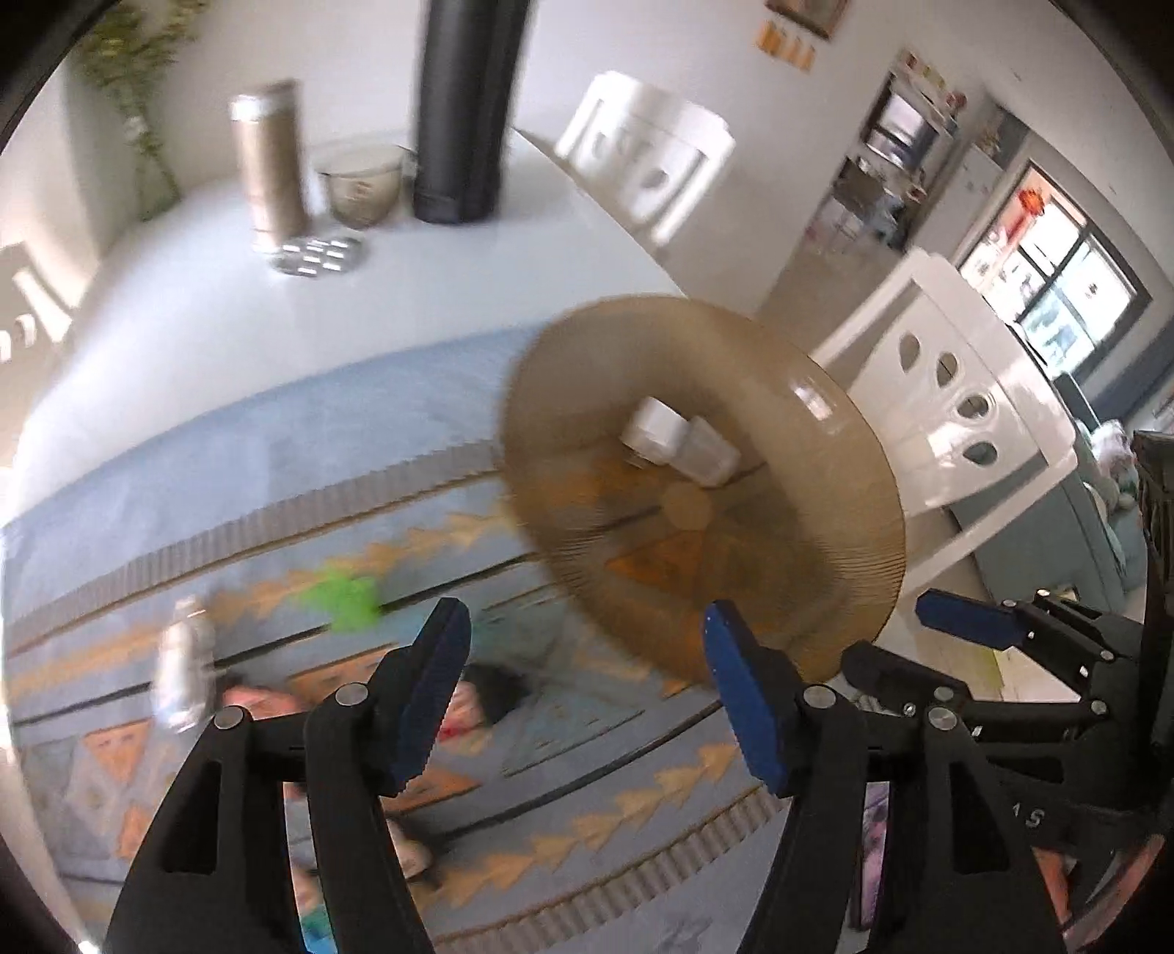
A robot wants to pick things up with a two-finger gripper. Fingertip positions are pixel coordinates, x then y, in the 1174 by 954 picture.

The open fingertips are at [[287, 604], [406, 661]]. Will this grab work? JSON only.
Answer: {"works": false, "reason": "slips"}

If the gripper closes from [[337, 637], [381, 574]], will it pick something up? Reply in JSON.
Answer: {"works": true}

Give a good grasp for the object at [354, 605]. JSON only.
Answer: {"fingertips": [[346, 643], [359, 565]]}

